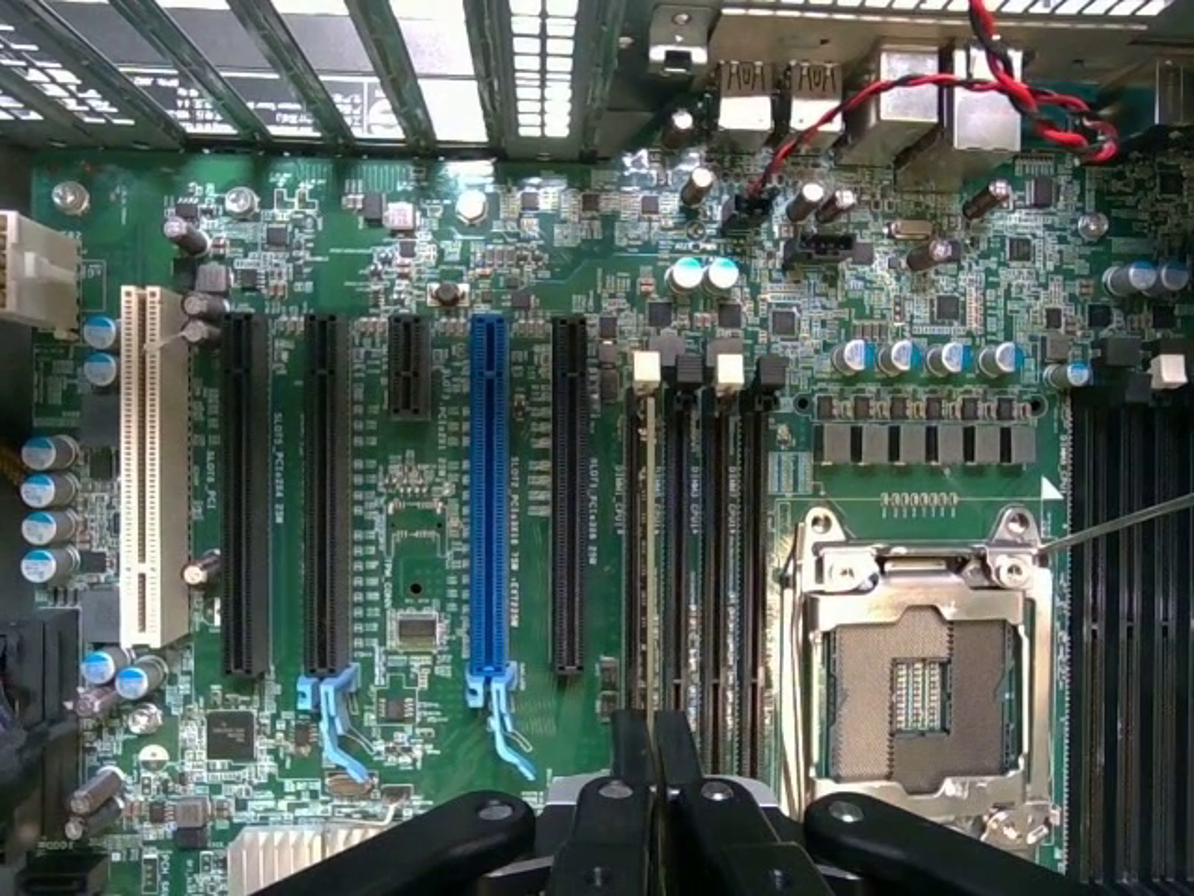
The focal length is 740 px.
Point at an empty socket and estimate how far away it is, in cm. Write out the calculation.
Pixel: (915, 689)
Opposite edges: (806, 667), (1053, 667)
Apparent size = 1053 − 806 = 247 px
Physical size ≈ 7.1 cm
Distance from the camera = focal length × physical size ÷ apparent size = 740 × 7.1 ÷ 247 = 21.3 cm
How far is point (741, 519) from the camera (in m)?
0.20
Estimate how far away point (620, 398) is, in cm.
19.7
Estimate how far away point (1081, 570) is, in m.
0.20
